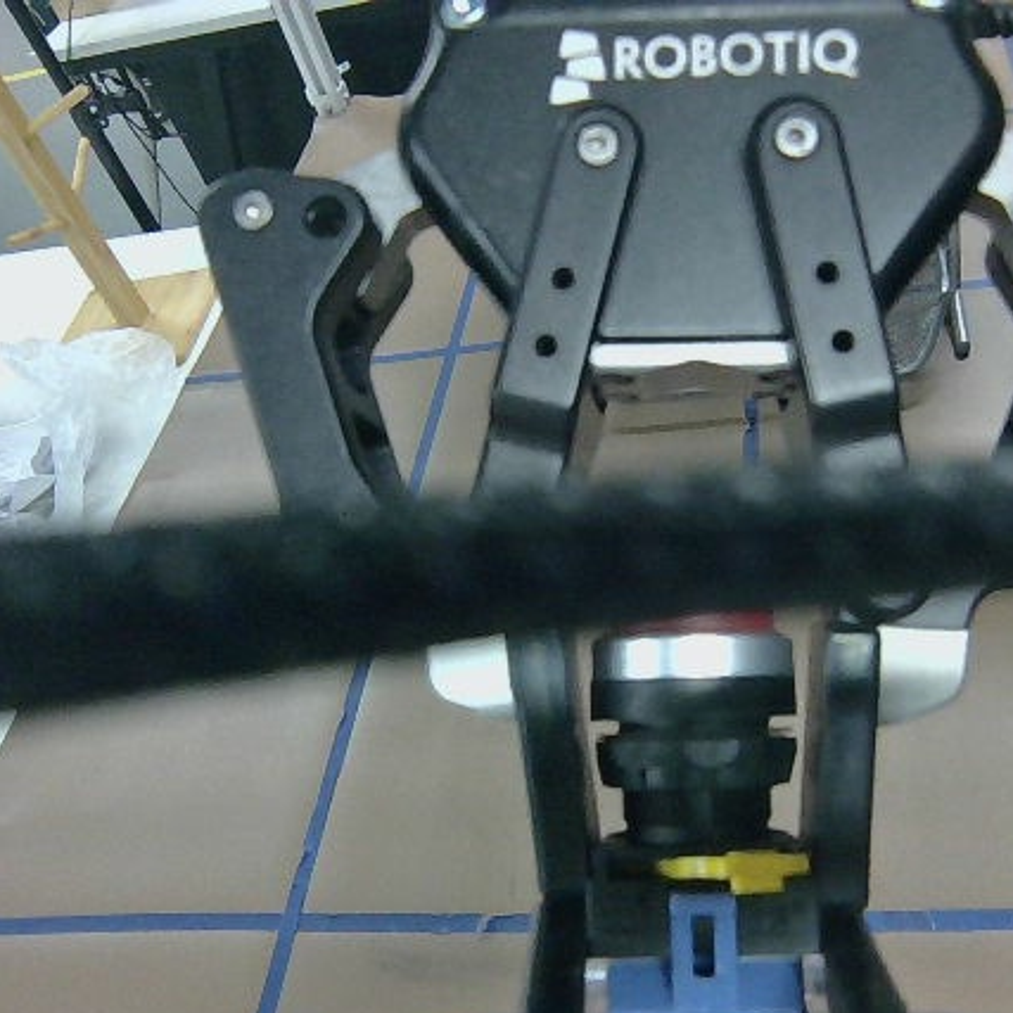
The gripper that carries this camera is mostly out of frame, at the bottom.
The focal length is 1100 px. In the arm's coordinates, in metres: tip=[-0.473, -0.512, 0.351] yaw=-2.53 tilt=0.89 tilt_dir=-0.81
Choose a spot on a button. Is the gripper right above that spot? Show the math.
Button: at (693, 715)
Spot straight below the gripper: (694, 968)
Gap right in the picture: about 0.007 m
Gap up in the picture: about 0.017 m
Picture right, in the arm's axes = (cos(yaw), sin(yaw)) = (cos(-2.53), sin(-2.53)) = (-0.819, -0.574)
Picture up, in the arm's axes = (-sin(yaw), cos(yaw)) = (0.574, -0.819)
Move = gap right * picture right + gap up * picture up = 0.007 * (-0.819, -0.574) + 0.017 * (0.574, -0.819) = (0.004, -0.018) m
New position = tip + move = (-0.473, -0.512) + (0.004, -0.018) = (-0.469, -0.530) m
Distance to move = sqrt(0.004^2 + (-0.018)^2) = 0.018 m
Lined up (within 0.02 m)? 0.018 < 0.02, so yes
